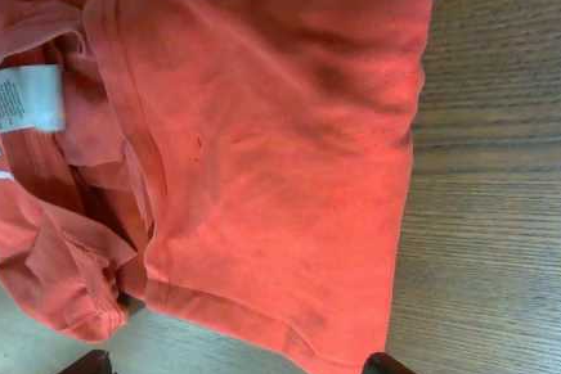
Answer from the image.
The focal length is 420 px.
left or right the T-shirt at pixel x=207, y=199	left
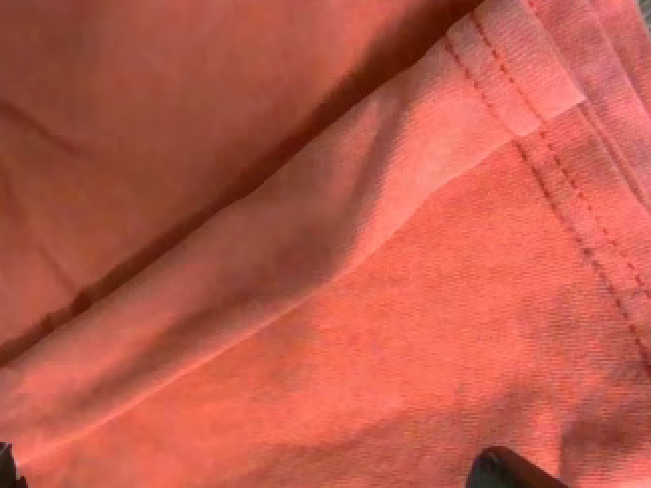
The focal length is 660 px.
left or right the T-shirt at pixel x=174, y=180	left
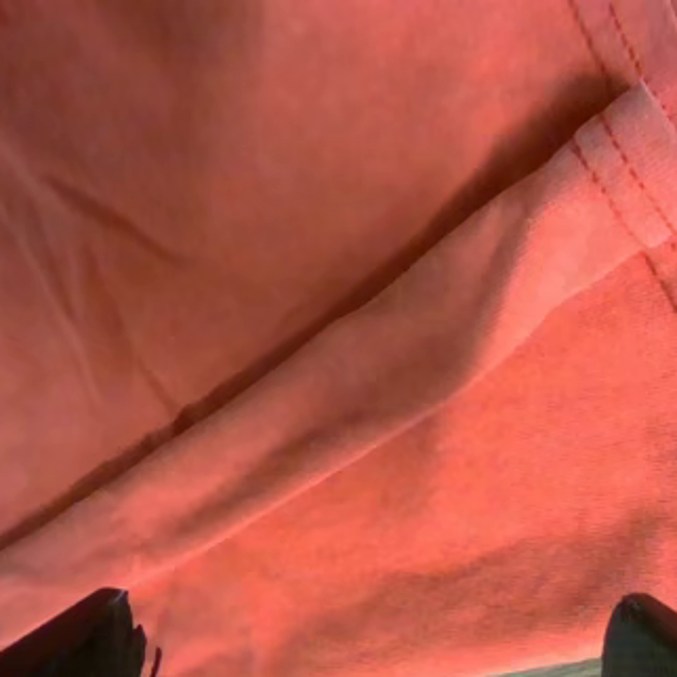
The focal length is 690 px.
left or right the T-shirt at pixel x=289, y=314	left
